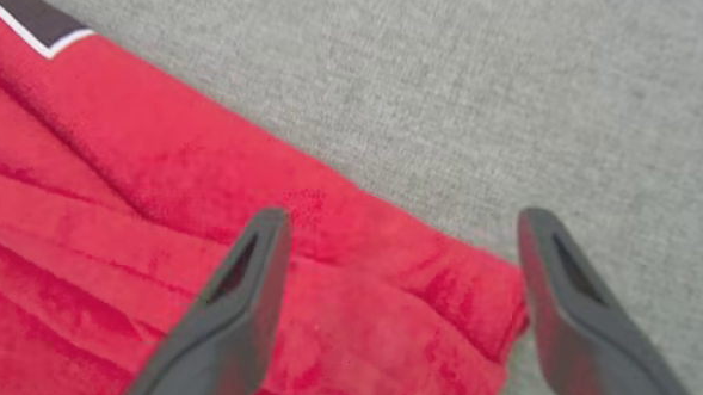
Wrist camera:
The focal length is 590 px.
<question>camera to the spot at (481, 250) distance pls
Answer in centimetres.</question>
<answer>Its depth is about 14.5 centimeters.</answer>
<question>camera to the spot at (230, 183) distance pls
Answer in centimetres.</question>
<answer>Its depth is about 15.8 centimeters.</answer>
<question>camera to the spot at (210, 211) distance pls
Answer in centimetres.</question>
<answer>Its depth is about 15.6 centimeters.</answer>
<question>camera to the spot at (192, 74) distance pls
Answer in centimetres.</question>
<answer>Its depth is about 17.8 centimeters.</answer>
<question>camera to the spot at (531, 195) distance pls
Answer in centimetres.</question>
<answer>Its depth is about 15.6 centimeters.</answer>
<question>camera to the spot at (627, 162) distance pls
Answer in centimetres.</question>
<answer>Its depth is about 15.5 centimeters.</answer>
